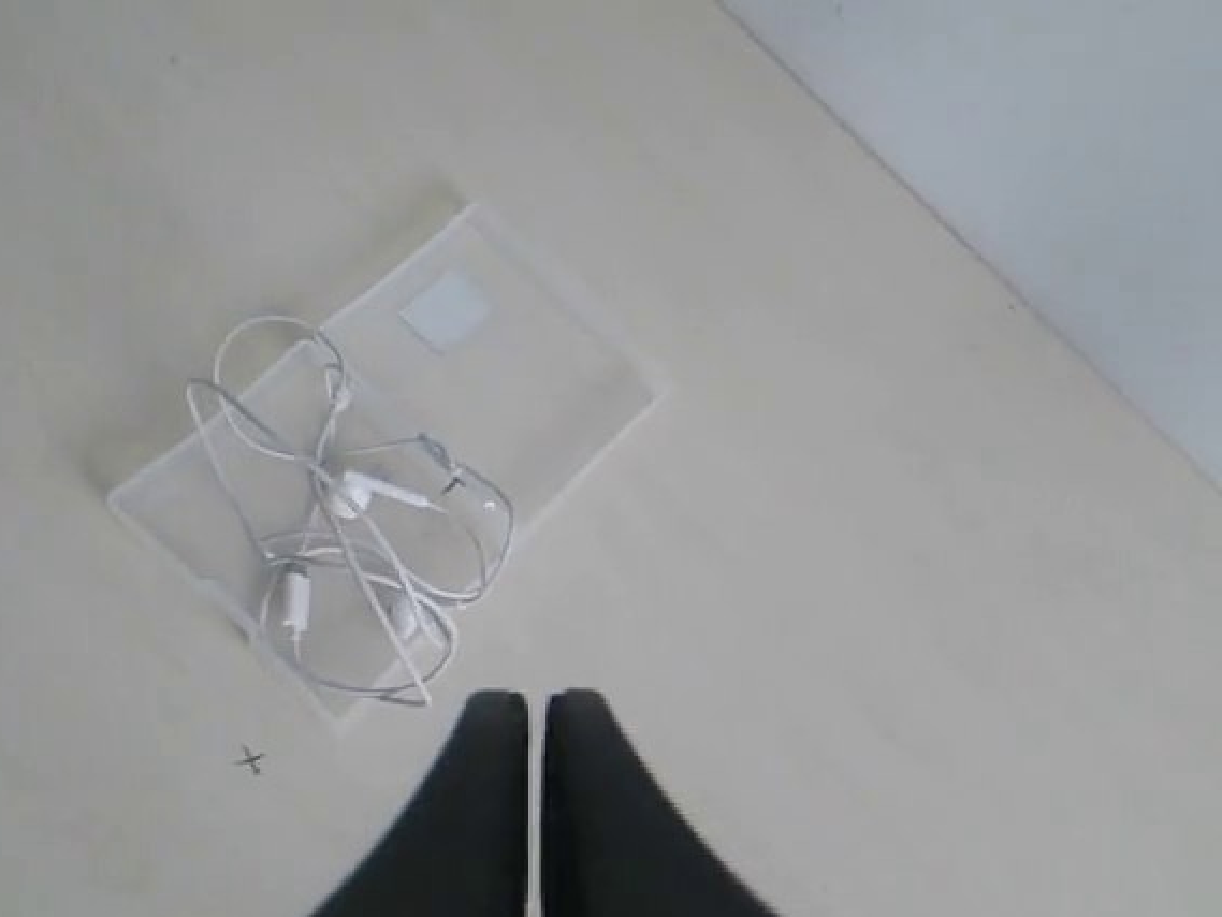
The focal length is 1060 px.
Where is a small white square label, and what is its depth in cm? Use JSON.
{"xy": [452, 306], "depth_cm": 42.8}
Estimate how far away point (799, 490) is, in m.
0.433
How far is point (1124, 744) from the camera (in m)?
0.424
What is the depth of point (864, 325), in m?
0.466
